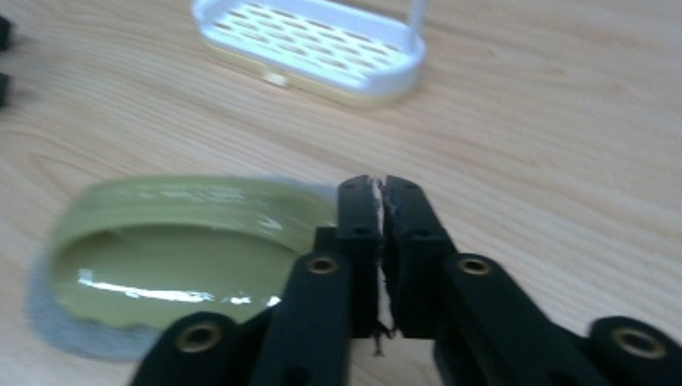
Q1. Estimate how far from the lens the pale wooden table seen at [575, 141] is. Reply in plain English.
A1. The pale wooden table seen at [575, 141] is at a depth of 0.218 metres.

Q2. From where this photo was taken, how far away is the white slotted plastic tray seen at [312, 43]? Reply in plain English.
A2. The range from the camera to the white slotted plastic tray seen at [312, 43] is 0.254 metres.

